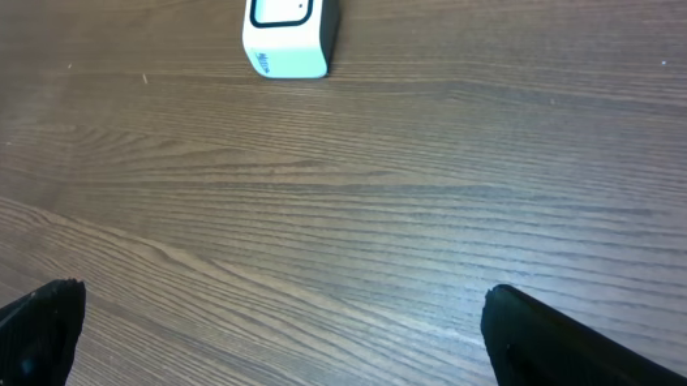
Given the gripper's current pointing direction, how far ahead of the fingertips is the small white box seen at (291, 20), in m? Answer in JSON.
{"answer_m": 0.377}
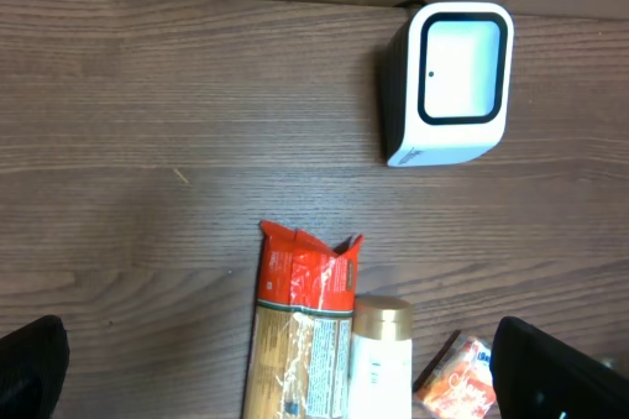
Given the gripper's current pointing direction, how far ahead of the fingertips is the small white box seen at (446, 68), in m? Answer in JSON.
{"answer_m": 0.258}
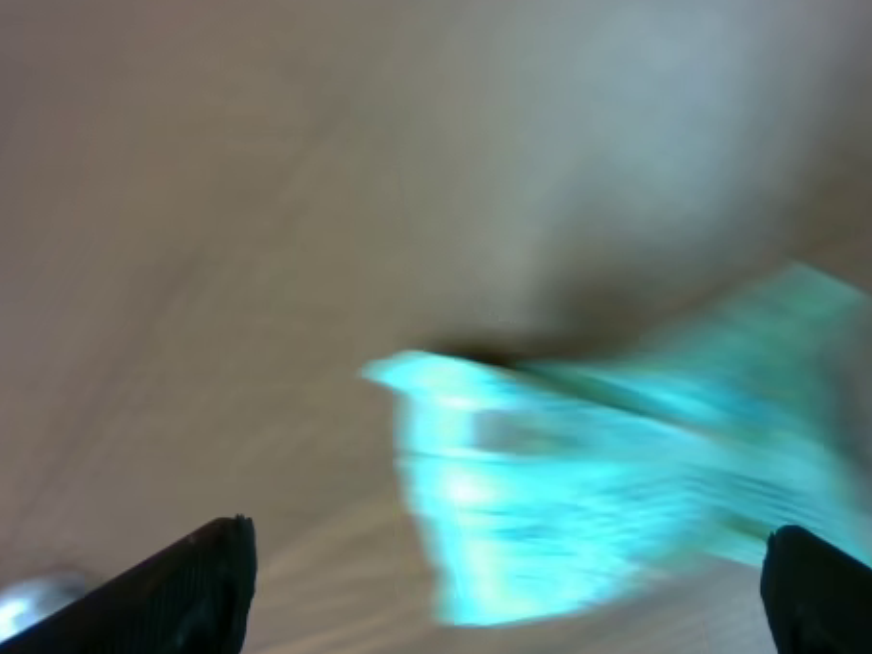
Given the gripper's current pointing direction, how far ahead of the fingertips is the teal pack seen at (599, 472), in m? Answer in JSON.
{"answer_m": 0.087}
